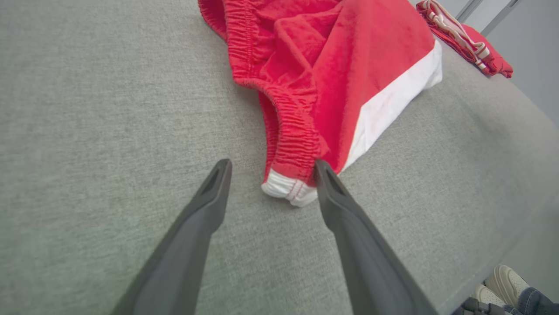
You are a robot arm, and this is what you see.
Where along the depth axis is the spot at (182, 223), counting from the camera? I'd say 7 centimeters.
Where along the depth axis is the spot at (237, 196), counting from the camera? I'd say 12 centimeters.
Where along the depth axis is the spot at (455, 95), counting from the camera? I'd say 26 centimeters.
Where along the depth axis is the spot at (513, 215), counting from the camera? I'd say 18 centimeters.
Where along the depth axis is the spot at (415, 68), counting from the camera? I'd say 20 centimeters.
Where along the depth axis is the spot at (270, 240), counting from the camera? I'd say 12 centimeters.
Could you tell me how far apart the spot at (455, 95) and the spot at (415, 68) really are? That's roughly 11 centimeters.
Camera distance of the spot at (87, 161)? Roughly 11 centimeters.
